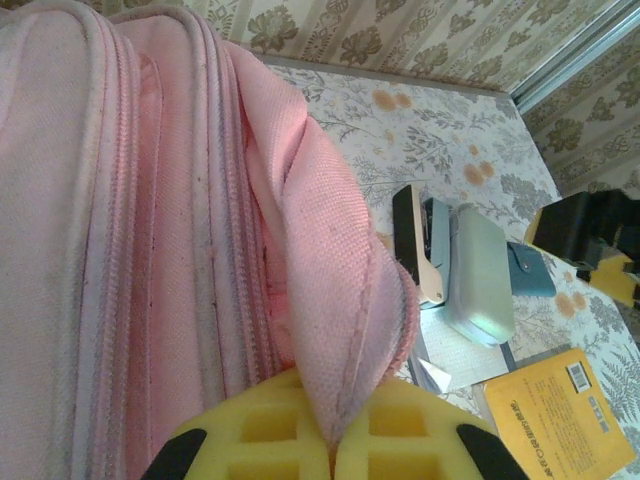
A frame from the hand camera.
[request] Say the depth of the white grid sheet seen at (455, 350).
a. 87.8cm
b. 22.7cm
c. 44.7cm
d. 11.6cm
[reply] c
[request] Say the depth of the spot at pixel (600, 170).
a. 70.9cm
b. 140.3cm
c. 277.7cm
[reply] a
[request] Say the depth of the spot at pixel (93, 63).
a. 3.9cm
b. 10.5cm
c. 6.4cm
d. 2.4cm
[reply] b
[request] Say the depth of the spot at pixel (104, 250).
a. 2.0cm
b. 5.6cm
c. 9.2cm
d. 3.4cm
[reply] c
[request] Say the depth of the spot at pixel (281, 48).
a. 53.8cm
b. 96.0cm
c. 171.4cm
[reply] a
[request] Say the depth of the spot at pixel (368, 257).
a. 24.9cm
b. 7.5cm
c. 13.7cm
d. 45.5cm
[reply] b
